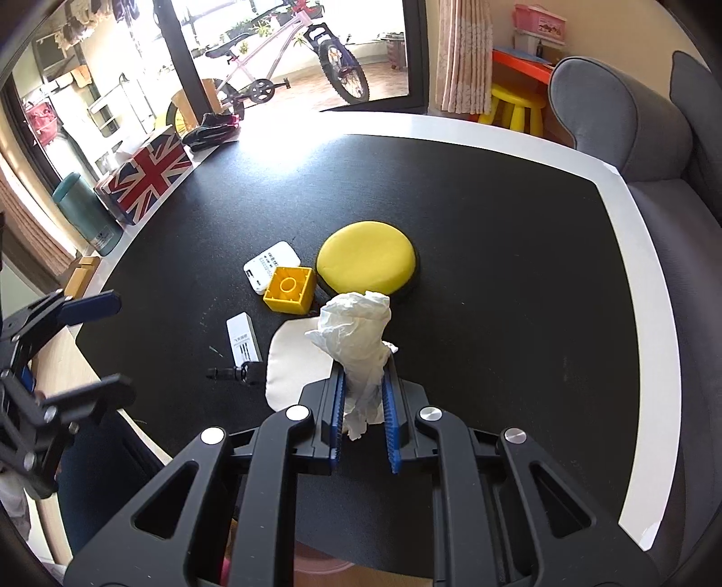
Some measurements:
Q: Measure the straight-line distance from the black table near <497, 252> to the crumpled white tissue near <359, 338>. (in cm)
A: Approximately 17.6 cm
Q: Measure the straight-line distance from the spot at <159, 331> to the spot at <300, 351>. (in cm)
A: Approximately 16.6 cm
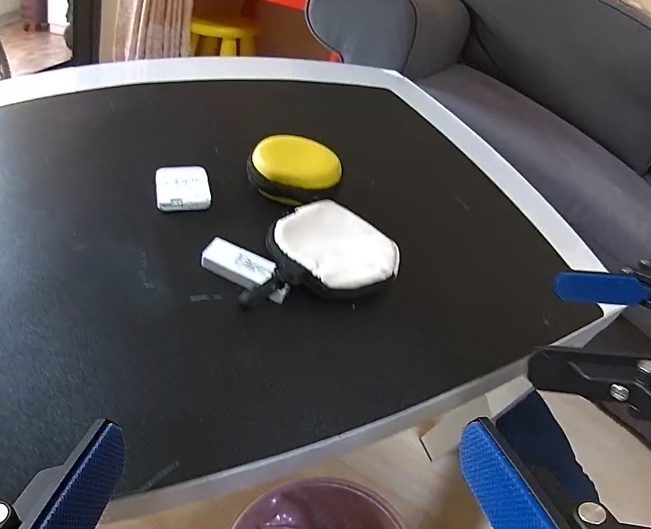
Q: Measure the straight-line distance from the clip near <238, 266> to the white box near <184, 189>. (in cm)
A: Approximately 8.6 cm
Q: Measure the straight-line distance from the grey sofa near <560, 76> to the black table near <17, 327>. (in cm)
A: Approximately 124.4 cm
